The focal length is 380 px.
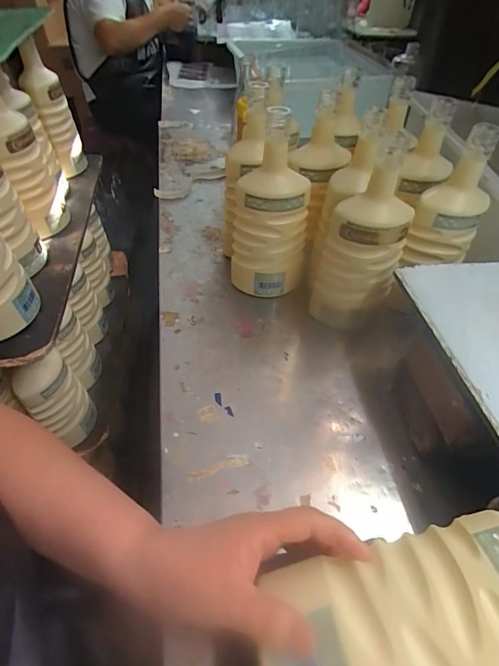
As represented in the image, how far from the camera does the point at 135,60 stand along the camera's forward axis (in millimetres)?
1115

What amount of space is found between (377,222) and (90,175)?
0.59 metres

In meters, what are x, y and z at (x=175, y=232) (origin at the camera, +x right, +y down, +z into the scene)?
(-0.135, -0.183, 0.699)

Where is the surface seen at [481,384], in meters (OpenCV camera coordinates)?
(0.216, 0.047, 0.357)

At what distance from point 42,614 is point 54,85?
73.5 centimetres

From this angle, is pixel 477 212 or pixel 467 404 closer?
pixel 467 404

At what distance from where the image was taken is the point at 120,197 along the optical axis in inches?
51.13

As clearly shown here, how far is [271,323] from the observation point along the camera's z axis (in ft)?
1.85

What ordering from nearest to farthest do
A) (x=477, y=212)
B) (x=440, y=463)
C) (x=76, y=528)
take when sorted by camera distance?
(x=76, y=528)
(x=440, y=463)
(x=477, y=212)

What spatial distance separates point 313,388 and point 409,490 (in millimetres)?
155

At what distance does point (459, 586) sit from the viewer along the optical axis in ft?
0.71

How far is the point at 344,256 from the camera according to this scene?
1.594 feet

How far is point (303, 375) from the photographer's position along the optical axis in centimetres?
50.6

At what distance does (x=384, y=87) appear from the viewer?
851mm

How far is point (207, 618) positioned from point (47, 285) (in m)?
0.49

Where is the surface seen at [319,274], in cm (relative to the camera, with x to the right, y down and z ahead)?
(9.8, -8.1, 53.4)

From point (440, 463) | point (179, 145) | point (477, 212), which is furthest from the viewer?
point (179, 145)

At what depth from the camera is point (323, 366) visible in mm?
517

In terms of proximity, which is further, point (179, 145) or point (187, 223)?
point (179, 145)

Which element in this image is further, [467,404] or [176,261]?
[176,261]

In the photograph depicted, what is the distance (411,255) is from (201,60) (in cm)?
87.7

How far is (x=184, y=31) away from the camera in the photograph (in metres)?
0.93

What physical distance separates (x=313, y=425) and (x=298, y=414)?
21mm
